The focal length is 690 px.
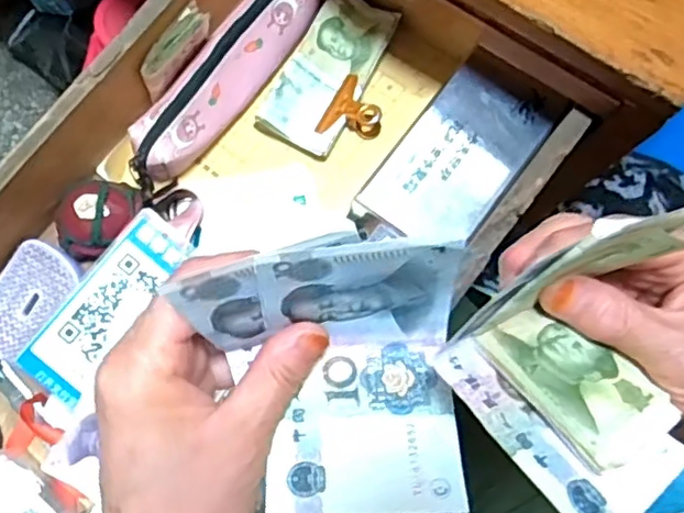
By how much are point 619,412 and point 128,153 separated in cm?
39.9

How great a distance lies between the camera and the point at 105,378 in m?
0.245

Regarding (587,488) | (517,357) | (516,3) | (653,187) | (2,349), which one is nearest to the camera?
(587,488)

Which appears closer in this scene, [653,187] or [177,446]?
[177,446]

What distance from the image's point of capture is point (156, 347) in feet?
0.806

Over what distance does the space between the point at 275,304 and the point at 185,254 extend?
0.263m

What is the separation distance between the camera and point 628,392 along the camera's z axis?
276 millimetres

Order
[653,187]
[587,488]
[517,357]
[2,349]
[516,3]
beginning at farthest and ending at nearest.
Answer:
1. [653,187]
2. [2,349]
3. [516,3]
4. [517,357]
5. [587,488]

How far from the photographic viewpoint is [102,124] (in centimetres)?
50.6

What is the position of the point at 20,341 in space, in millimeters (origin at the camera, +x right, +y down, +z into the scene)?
(-238, 63, 487)

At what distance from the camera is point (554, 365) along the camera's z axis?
0.887 feet

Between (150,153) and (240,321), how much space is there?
10.98 inches

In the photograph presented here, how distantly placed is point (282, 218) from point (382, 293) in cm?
27.5

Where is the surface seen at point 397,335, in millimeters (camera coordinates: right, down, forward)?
(21, 32, 281)

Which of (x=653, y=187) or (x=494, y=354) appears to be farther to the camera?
(x=653, y=187)

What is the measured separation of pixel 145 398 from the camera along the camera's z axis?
9.48 inches

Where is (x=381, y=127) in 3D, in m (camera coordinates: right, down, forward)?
(0.029, -0.102, 0.555)

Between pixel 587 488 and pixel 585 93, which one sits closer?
pixel 587 488

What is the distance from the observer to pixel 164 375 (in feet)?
0.804

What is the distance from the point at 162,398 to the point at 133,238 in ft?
0.888

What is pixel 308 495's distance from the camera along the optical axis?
25.3 cm

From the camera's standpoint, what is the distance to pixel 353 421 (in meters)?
0.271

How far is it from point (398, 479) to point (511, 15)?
303 millimetres
